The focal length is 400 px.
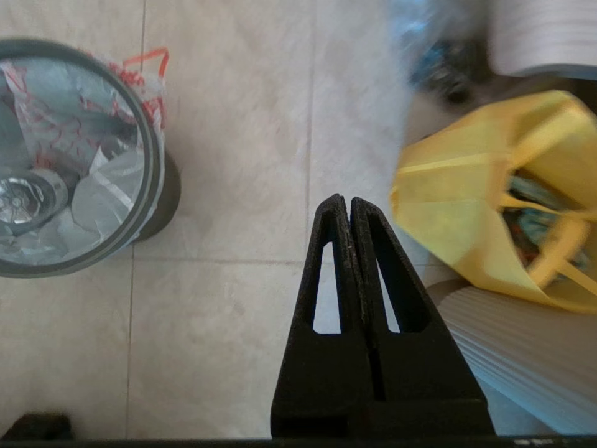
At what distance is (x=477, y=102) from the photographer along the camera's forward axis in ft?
2.252

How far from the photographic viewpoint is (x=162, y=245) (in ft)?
2.336

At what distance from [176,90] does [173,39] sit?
0.087m

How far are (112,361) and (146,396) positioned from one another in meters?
0.086

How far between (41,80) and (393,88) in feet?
1.792

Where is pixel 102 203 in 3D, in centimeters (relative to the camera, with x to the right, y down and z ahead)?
(-22.7, -2.4, 47.2)

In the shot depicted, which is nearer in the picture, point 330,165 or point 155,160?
point 155,160

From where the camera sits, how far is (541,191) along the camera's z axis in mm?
513

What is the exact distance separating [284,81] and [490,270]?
0.469 metres

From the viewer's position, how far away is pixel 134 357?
27.81 inches

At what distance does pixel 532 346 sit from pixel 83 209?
535 millimetres

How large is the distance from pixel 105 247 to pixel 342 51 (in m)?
0.525

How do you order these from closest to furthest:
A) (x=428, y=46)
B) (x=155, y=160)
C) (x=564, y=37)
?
(x=564, y=37) < (x=155, y=160) < (x=428, y=46)

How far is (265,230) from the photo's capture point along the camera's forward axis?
0.732m

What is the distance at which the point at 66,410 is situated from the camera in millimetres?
685

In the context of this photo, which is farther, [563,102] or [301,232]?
[301,232]

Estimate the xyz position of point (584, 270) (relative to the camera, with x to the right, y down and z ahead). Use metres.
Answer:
(0.391, 0.063, 0.522)

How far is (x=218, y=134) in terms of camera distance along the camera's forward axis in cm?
71.5

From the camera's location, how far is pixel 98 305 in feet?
2.291

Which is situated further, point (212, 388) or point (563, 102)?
point (212, 388)

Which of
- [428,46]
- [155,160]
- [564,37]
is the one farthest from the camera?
[428,46]

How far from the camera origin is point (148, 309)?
0.709 meters

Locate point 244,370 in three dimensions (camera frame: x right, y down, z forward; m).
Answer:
(-0.098, 0.265, 0.724)
